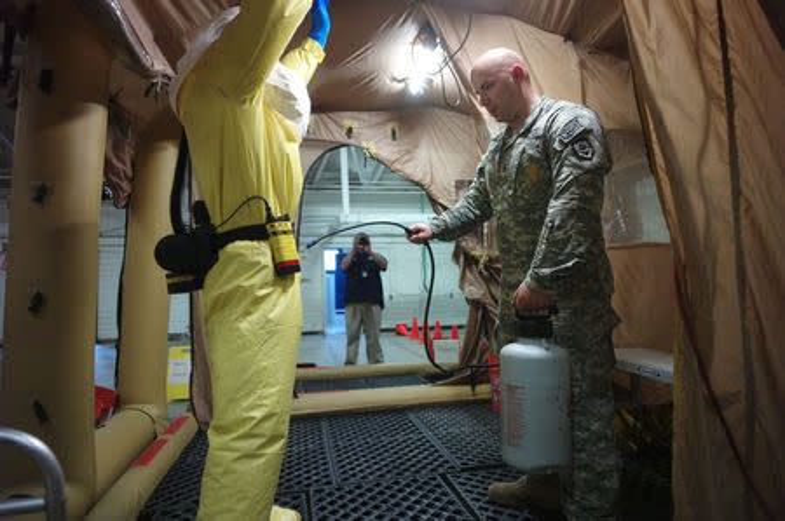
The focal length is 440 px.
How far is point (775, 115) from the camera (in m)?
1.399
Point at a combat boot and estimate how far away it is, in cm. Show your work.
Location: (529, 492)
Endpoints: (489, 493), (560, 492)
Size in the image = sqrt((560 - 489)**2 + (493 - 492)**2) = 71 px
Actual size ~ 30.5 cm
Distance = focal length * actual size / size in the image = 440 * 30.5 / 71 = 189.0 cm
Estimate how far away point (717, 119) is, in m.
1.434
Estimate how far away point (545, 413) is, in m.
1.680
